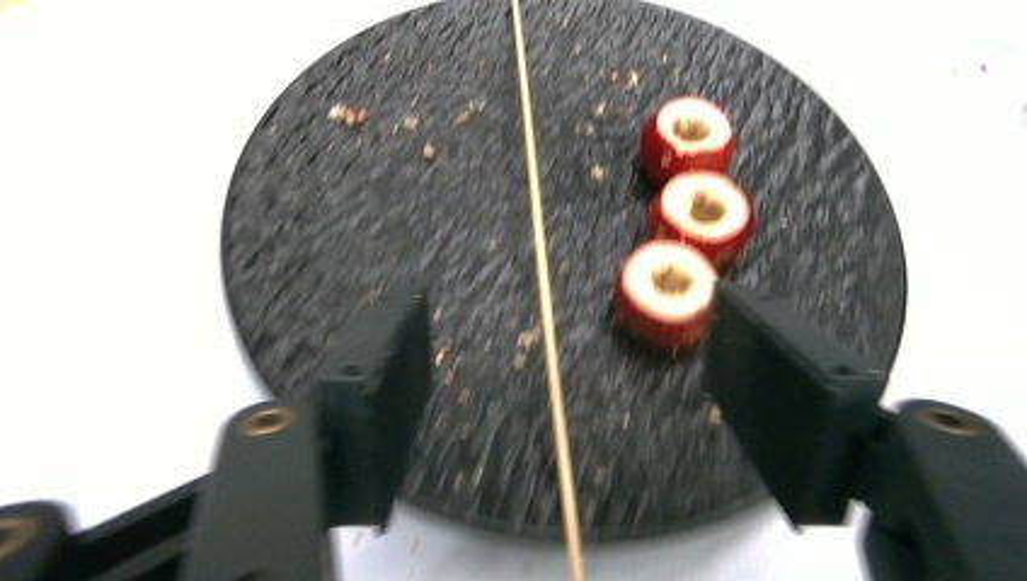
If a fog effect that thickens with distance were added to this image, which of the cored red fruit at <686, 144> or the thin wooden skewer at <572, 531> would stay more clearly visible? Answer: the thin wooden skewer
Suppose someone insists the thin wooden skewer at <572, 531> is not closer to the camera than the cored red fruit at <686, 144>. Are they wrong or right? Answer: wrong
Suppose a fan blew on the black plate at <354, 216> from the side that faces the centre of the picture. Which way would it get pushed, right or left? Answer: left
